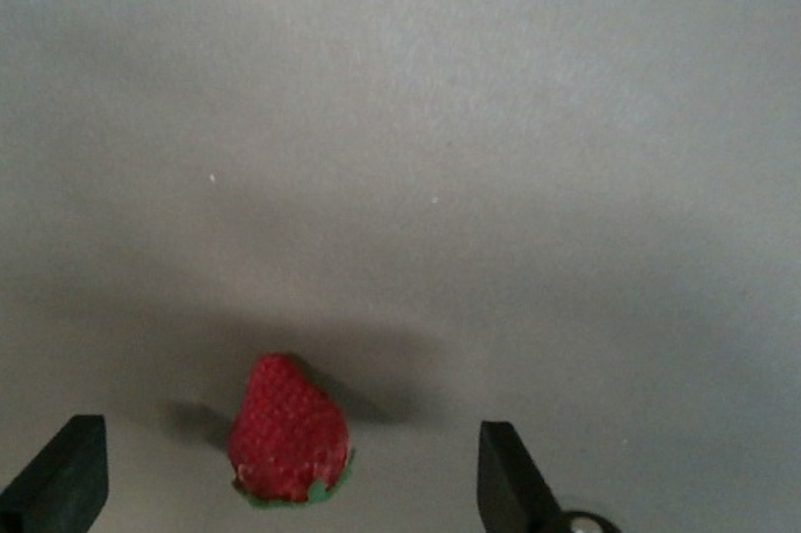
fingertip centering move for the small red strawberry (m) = left 0.00, up 0.01
